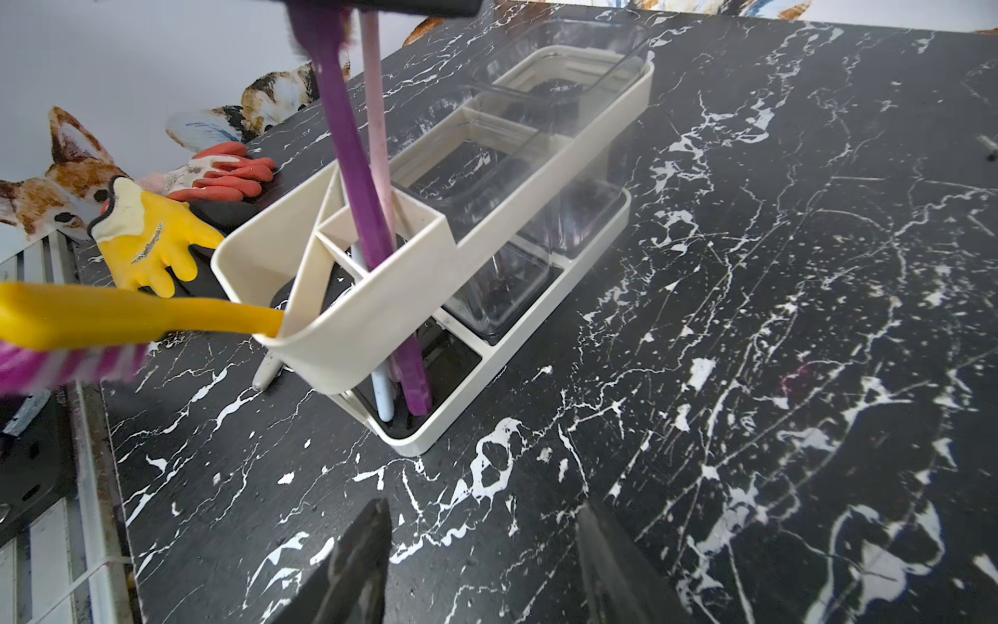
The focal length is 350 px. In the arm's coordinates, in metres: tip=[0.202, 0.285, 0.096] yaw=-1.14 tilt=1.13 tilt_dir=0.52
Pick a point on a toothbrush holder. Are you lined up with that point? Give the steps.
Toothbrush holder: pixel (545, 162)
Where the gripper would land if it went straight down: (521, 552)
Error right in the picture ≈ 0.030 m
Error up in the picture ≈ 0.130 m
Picture right, in the arm's axes = (cos(yaw), sin(yaw)) = (cos(-1.14), sin(-1.14)) = (0.418, -0.909)
Picture up, in the arm's axes = (-sin(yaw), cos(yaw)) = (0.909, 0.418)
Move = error right × picture right + error up × picture up = 0.030 × (0.418, -0.909) + 0.130 × (0.909, 0.418) = (0.131, 0.027) m
New position = tip + move = (0.202, 0.285) + (0.131, 0.027) = (0.333, 0.312) m
Distance to move = √(0.131² + 0.027²) = 0.134 m
Lined up (within 0.02 m)? 0.134 ≥ 0.02, so no
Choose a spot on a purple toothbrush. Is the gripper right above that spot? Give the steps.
Purple toothbrush: pixel (359, 189)
Where the gripper would land if it went straight down: (521, 552)
Error right in the picture ≈ -0.036 m
Error up in the picture ≈ 0.088 m
Picture right, in the arm's axes = (cos(yaw), sin(yaw)) = (cos(-1.14), sin(-1.14)) = (0.418, -0.909)
Picture up, in the arm's axes = (-sin(yaw), cos(yaw)) = (0.909, 0.418)
Move = error right × picture right + error up × picture up = -0.036 × (0.418, -0.909) + 0.088 × (0.909, 0.418) = (0.065, 0.070) m
New position = tip + move = (0.202, 0.285) + (0.065, 0.070) = (0.267, 0.355) m
Distance to move = √(0.065² + 0.070²) = 0.096 m
Lined up (within 0.02 m)? 0.096 ≥ 0.02, so no
